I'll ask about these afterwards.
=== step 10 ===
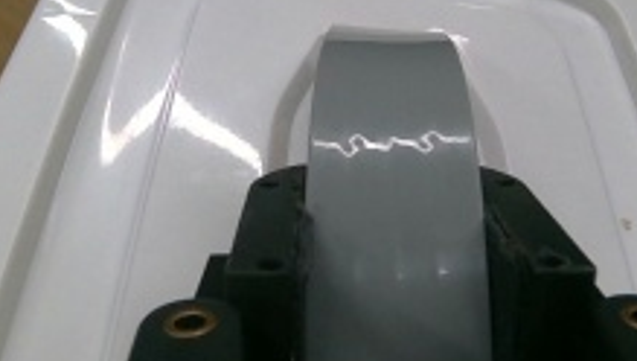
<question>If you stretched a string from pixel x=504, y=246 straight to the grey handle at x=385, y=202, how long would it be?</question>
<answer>about 18 mm</answer>
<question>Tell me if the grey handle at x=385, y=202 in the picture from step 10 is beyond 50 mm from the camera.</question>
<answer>yes</answer>
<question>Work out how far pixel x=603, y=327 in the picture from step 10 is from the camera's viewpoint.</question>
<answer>about 68 mm</answer>
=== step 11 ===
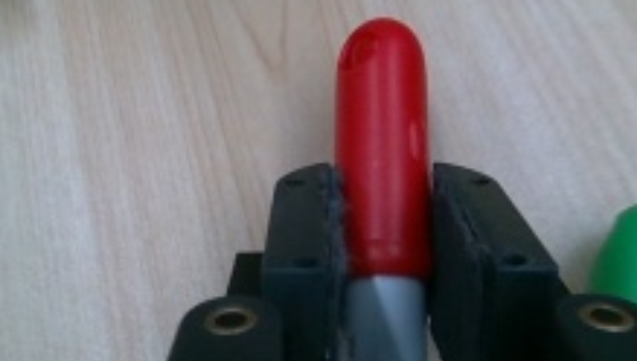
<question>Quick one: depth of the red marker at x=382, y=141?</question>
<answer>about 94 mm</answer>
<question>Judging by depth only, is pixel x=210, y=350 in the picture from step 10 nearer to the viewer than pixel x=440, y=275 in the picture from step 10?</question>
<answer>yes</answer>
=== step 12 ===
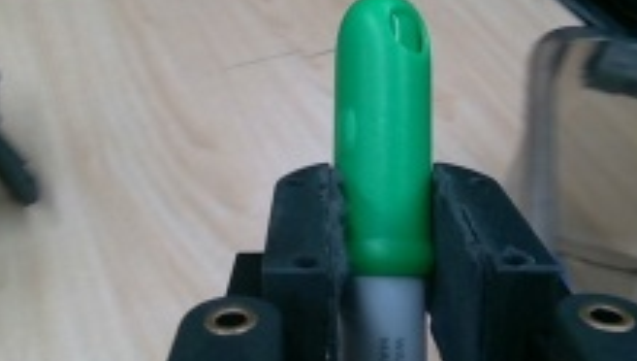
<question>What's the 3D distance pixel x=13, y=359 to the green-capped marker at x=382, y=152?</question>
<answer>about 252 mm</answer>
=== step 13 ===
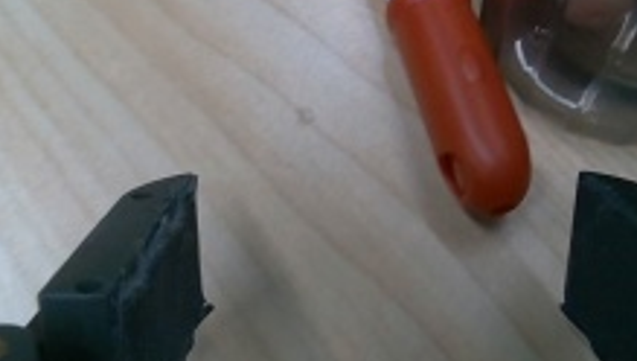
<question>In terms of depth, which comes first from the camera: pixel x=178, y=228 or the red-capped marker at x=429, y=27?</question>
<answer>pixel x=178, y=228</answer>
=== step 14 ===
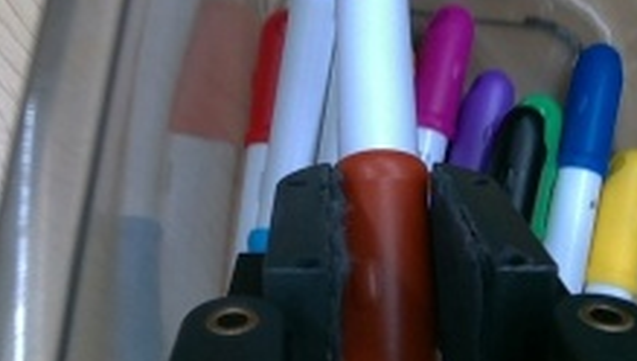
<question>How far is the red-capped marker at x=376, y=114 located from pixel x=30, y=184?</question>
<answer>about 52 mm</answer>
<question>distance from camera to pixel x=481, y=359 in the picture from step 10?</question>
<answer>about 83 mm</answer>
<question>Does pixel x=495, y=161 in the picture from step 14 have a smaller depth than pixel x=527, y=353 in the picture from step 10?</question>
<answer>no</answer>
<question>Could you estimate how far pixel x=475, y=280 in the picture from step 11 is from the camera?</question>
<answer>about 72 mm</answer>
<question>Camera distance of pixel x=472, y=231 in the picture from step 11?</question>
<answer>about 76 mm</answer>
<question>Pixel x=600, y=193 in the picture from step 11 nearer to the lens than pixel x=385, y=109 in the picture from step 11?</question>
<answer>no</answer>
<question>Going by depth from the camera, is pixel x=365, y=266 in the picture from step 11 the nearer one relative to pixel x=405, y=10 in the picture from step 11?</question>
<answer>yes</answer>
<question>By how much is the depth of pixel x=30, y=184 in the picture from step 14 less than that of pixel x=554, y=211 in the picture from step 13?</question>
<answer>46 mm</answer>
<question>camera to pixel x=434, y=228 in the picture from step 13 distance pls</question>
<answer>about 116 mm</answer>
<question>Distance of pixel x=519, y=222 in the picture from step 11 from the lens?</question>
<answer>about 77 mm</answer>
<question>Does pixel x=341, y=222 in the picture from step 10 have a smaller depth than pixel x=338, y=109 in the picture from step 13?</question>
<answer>yes</answer>
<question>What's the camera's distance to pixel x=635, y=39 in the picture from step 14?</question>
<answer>about 222 mm</answer>
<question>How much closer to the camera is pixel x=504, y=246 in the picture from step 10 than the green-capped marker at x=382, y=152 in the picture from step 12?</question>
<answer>27 mm</answer>
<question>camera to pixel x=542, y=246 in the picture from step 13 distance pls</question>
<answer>about 114 mm</answer>
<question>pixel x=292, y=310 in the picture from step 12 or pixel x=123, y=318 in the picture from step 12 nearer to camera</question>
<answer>pixel x=292, y=310 in the picture from step 12</answer>
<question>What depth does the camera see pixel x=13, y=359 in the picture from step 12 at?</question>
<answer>about 292 mm</answer>
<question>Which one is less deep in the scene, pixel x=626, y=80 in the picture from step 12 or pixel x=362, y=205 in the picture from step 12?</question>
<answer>pixel x=362, y=205 in the picture from step 12</answer>
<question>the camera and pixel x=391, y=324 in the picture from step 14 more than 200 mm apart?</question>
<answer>no</answer>
